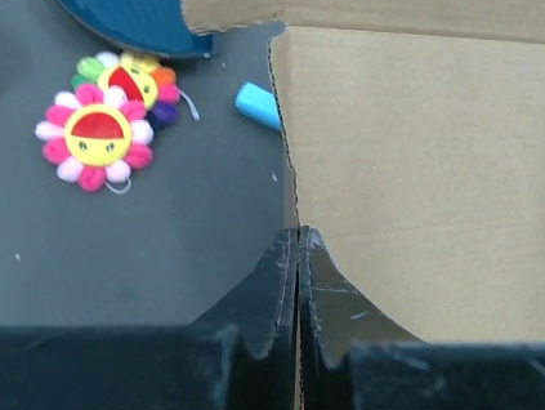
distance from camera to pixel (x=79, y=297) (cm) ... 29
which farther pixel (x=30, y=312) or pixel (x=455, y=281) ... pixel (x=30, y=312)
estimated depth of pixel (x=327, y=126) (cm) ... 20
